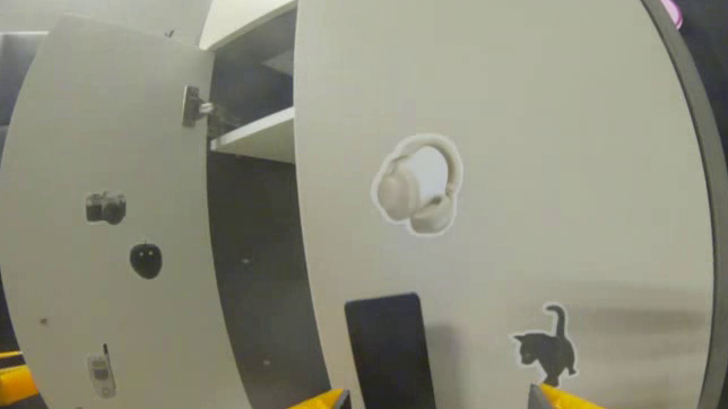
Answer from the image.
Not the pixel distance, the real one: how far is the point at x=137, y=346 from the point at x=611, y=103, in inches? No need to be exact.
Straight line: 18 inches.
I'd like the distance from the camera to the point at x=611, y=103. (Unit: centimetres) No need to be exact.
18 centimetres or so.
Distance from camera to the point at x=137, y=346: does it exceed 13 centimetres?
yes
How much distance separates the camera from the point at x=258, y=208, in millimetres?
500 millimetres.
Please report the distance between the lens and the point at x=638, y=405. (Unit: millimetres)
The depth is 157 millimetres.
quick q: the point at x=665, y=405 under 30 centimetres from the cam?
yes
